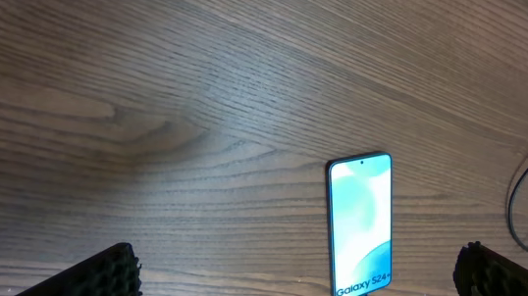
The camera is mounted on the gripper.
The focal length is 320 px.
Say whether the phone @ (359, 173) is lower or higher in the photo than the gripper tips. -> higher
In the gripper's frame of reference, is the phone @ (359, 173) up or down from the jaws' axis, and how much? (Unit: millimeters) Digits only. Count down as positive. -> 90
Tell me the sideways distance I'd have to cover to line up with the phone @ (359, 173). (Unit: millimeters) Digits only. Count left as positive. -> -68
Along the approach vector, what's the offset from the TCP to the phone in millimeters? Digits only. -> 204
